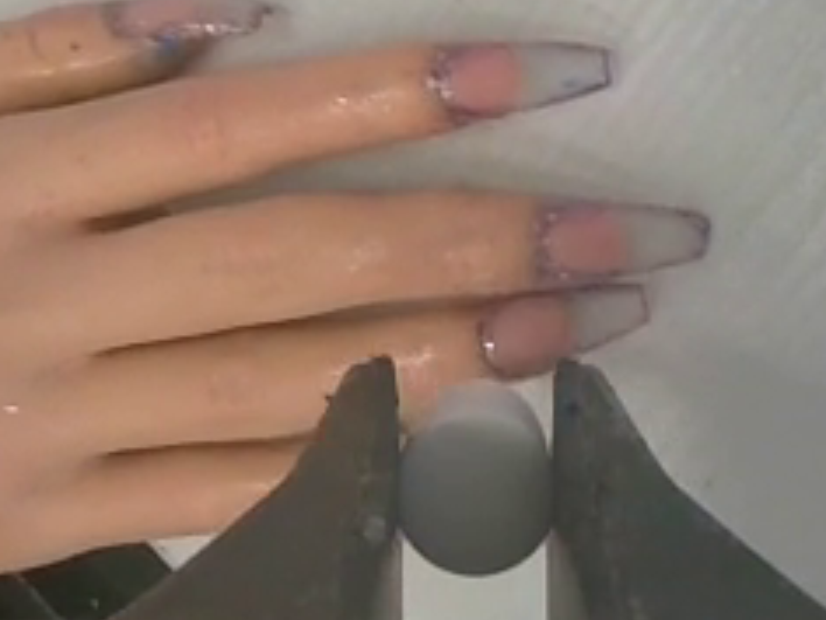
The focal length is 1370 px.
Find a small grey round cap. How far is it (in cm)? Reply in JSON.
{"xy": [474, 464], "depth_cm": 12.5}
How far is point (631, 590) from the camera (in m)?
0.086
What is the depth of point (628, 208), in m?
0.191
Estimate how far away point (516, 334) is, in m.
0.193
